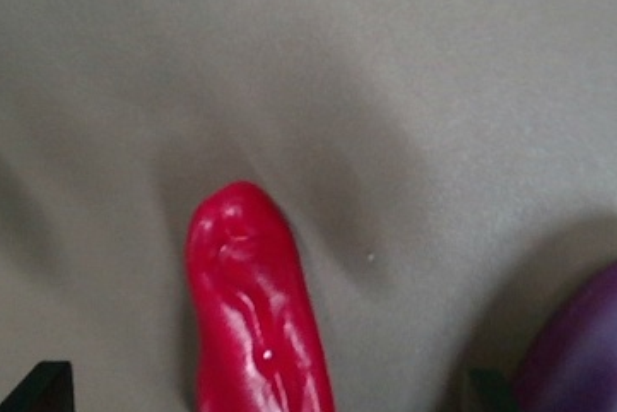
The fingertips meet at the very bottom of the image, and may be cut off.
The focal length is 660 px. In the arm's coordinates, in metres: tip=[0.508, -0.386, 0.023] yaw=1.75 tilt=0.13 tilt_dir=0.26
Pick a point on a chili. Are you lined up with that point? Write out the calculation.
Chili: pixel (267, 394)
Spot straight below the gripper: (269, 404)
Error right in the picture ~ 0.000 m
Error up in the picture ~ 0.006 m
Picture right, in the arm's axes = (cos(yaw), sin(yaw)) = (cos(1.75), sin(1.75)) = (-0.178, 0.984)
Picture up, in the arm's axes = (-sin(yaw), cos(yaw)) = (-0.984, -0.178)
Move = error right * picture right + error up * picture up = 0.000 * (-0.178, 0.984) + 0.006 * (-0.984, -0.178) = (-0.006, -0.001) m
Target = tip + move = (0.508, -0.386) + (-0.006, -0.001) = (0.502, -0.387) m
Distance to move = sqrt((-0.006)**2 + (-0.001)**2) = 0.006 m
Lined up (within 0.02 m)? 0.006 < 0.02, so yes
